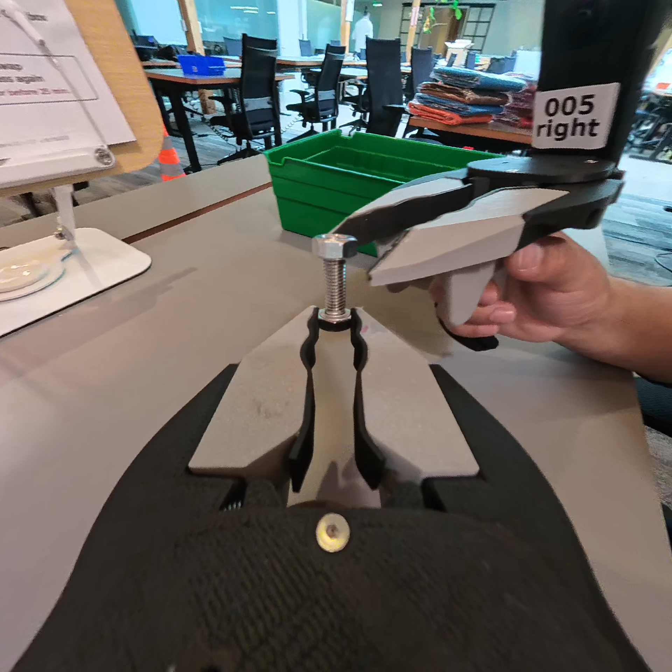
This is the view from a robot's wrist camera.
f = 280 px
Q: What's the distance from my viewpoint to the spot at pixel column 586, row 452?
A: 0.208 meters.
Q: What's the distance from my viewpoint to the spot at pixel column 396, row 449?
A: 0.068 meters.
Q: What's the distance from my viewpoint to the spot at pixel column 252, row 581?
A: 0.044 meters.
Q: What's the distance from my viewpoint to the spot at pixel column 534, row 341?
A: 0.218 meters.
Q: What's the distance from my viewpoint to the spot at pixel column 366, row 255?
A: 0.392 meters.
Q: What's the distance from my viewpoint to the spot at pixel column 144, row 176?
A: 2.795 meters.
